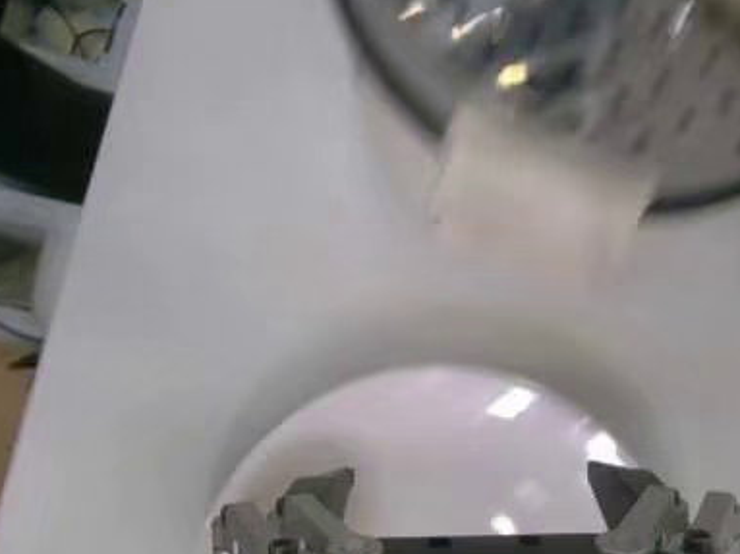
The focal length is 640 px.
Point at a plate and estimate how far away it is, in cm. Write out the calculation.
Location: (416, 441)
Opposite edges: (254, 452), (619, 452)
Size in pixels = 619 - 254 = 365 px
Real size ≈ 23.7 cm
Distance = focal length * real size / size in pixels = 640 * 23.7 / 365 = 41.6 cm
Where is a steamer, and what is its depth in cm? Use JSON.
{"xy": [609, 91], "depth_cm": 31.1}
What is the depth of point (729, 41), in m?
0.317
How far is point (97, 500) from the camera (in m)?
0.412
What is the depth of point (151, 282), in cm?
42.9
